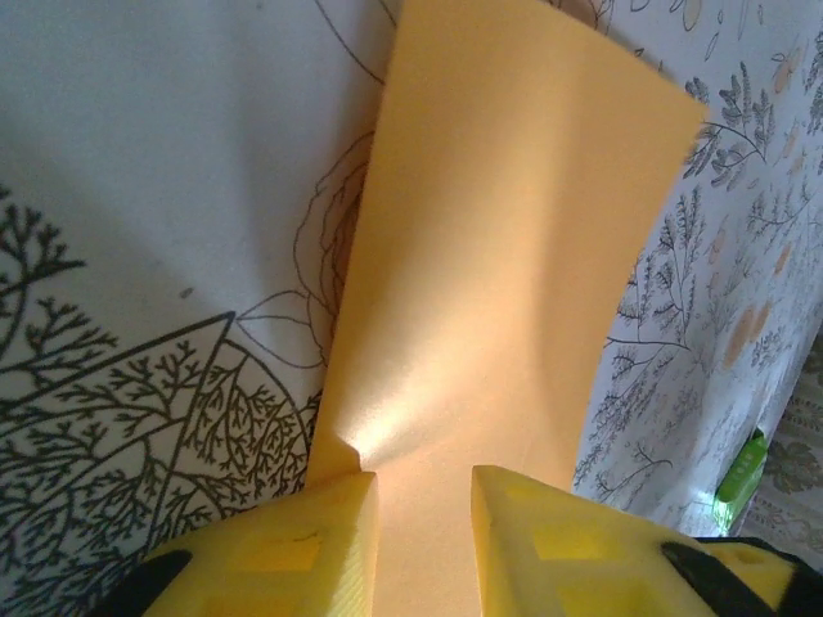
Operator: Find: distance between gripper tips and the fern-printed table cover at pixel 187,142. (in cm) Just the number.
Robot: 7.1
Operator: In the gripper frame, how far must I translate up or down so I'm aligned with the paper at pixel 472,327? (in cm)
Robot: up 2.6
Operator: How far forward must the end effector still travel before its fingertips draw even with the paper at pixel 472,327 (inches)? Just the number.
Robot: 0.6
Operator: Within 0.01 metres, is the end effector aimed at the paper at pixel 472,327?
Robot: No.
